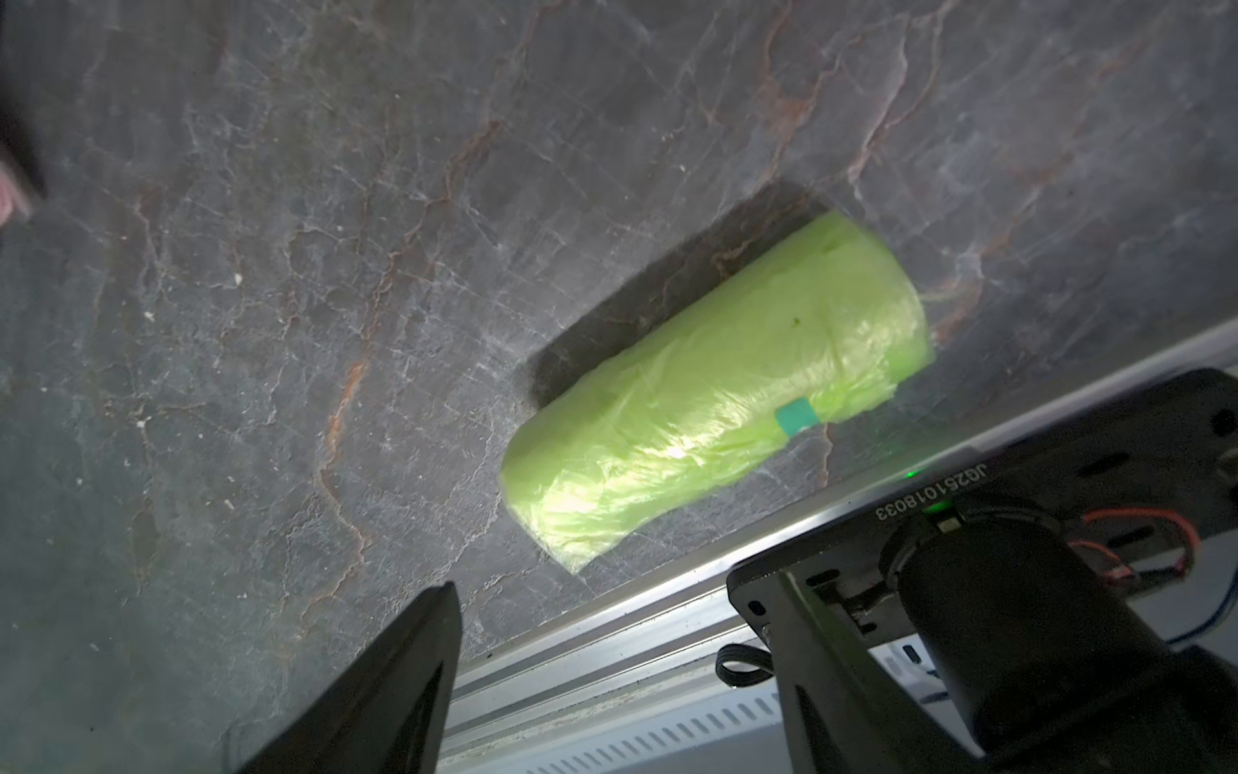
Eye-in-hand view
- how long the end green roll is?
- 139 mm
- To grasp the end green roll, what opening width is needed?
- 53 mm
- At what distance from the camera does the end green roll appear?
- 122 mm
